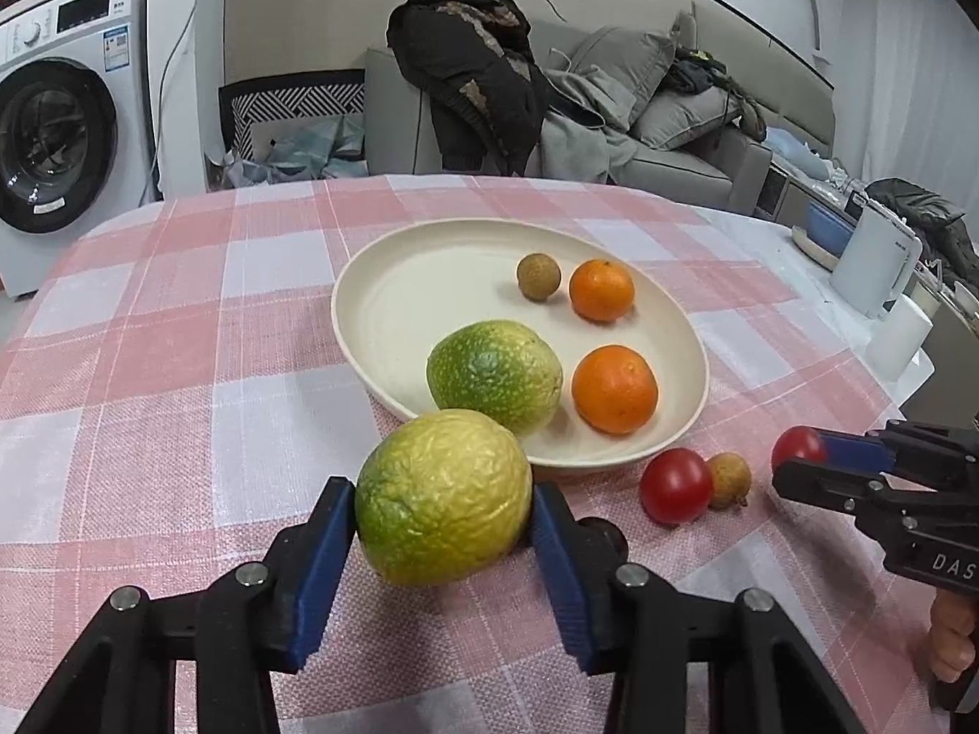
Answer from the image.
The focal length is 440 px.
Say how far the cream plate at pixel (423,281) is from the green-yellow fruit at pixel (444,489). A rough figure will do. About 18 centimetres.
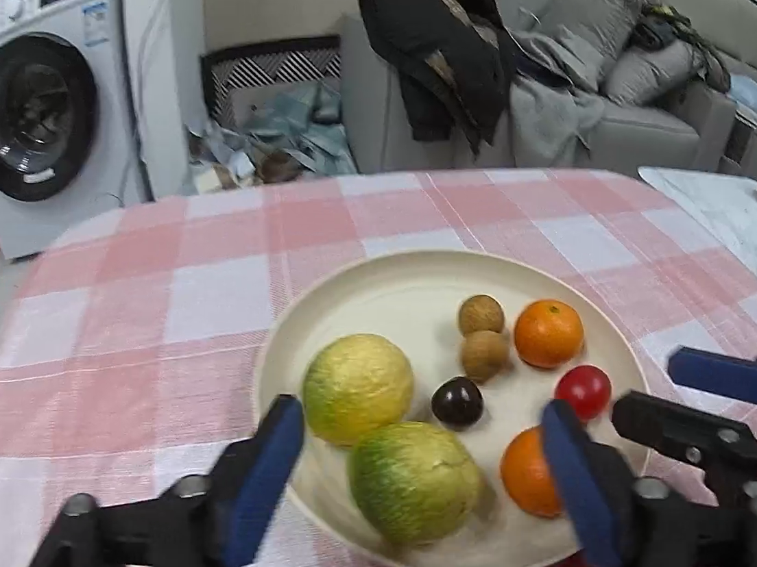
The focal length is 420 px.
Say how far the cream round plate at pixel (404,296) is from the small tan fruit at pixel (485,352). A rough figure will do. About 7 centimetres.
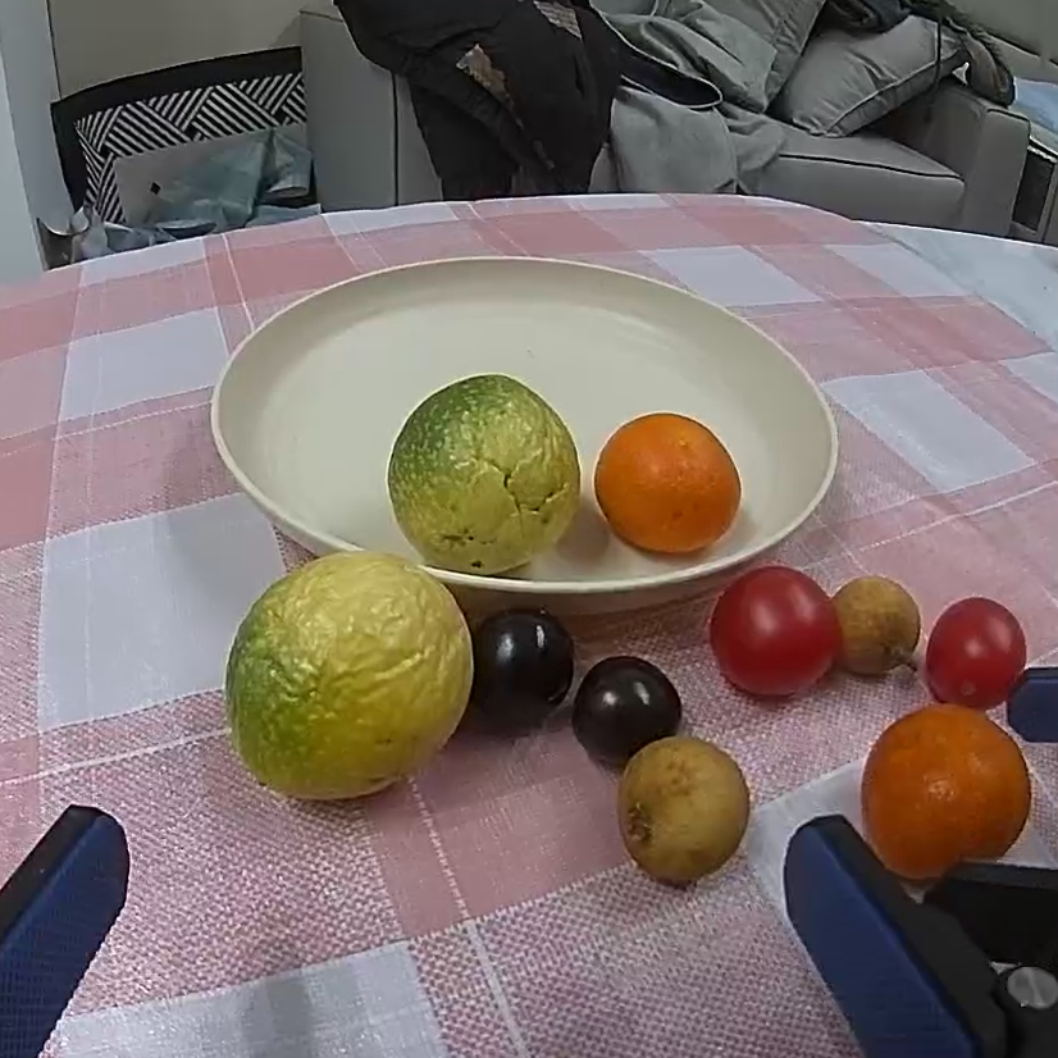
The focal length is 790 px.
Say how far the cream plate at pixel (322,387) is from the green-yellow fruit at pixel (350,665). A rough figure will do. About 16 centimetres.
